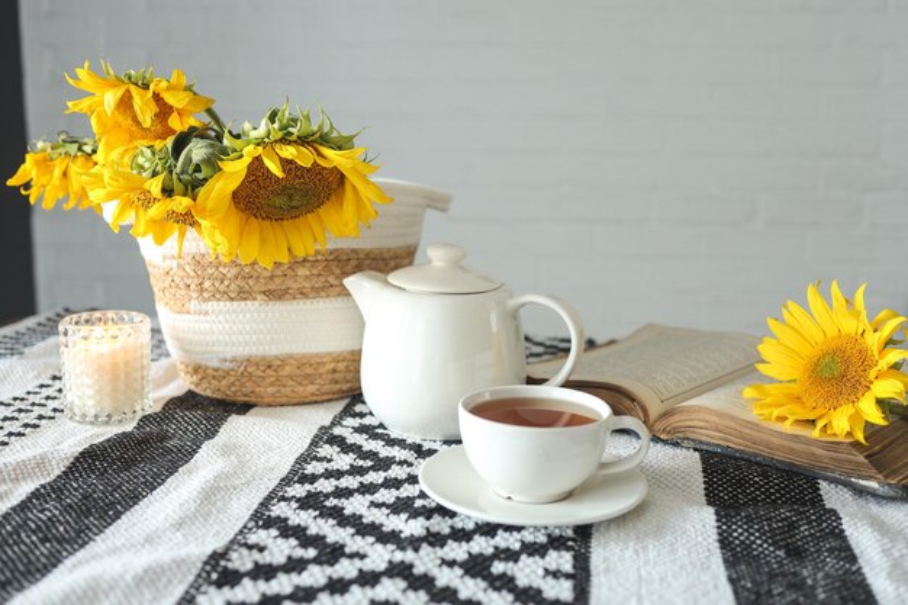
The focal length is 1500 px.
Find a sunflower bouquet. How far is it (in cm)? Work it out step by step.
Pixel: (205, 171)
Edge pixels: (36, 142), (388, 200)
Span in pixels = √((388 - 36)² + (200 - 142)²) = 357 px
True span ≈ 27.1 cm
Depth = focal length · true span / span in pixels = 1500 · 27.1 / 357 = 113.9 cm
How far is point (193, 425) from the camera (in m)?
1.183
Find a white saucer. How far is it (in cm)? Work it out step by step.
Pixel: (498, 509)
Edge pixels: (419, 483), (637, 504)
Span in pixels = √((637 - 419)² + (504 - 483)²) = 219 px
True span ≈ 14.9 cm
Depth = focal length · true span / span in pixels = 1500 · 14.9 / 219 = 102.1 cm
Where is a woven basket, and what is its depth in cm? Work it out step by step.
Pixel: (279, 309)
Edge pixels: (171, 353), (447, 208)
Span in pixels = √((447 - 171)² + (353 - 208)²) = 312 px
True span ≈ 25.7 cm
Depth = focal length · true span / span in pixels = 1500 · 25.7 / 312 = 123.6 cm
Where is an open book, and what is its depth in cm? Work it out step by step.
Pixel: (720, 412)
Edge pixels: (531, 366), (905, 473)
Span in pixels = √((905 - 531)² + (473 - 366)²) = 389 px
True span ≈ 30.9 cm
Depth = focal length · true span / span in pixels = 1500 · 30.9 / 389 = 119.2 cm
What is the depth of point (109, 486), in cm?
104.7
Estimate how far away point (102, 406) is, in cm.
118.0
